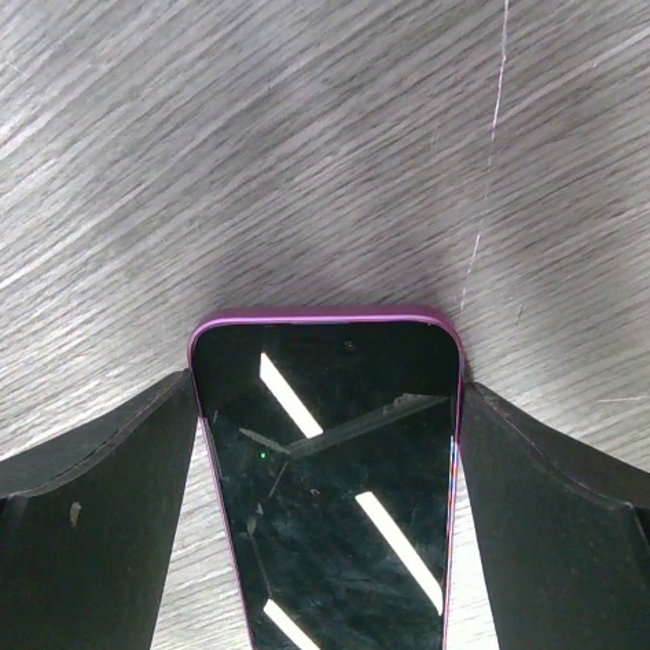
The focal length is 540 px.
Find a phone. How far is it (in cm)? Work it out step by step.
Pixel: (329, 406)
Edge pixels: (216, 483), (454, 483)
Size in the image = 454 − 216 = 238 px
Physical size ≈ 7.0 cm
Distance = focal length × physical size / size in the image = 540 × 7.0 / 238 = 15.9 cm
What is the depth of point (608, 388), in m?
0.147
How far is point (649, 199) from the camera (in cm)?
12.5
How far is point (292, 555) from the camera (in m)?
0.170
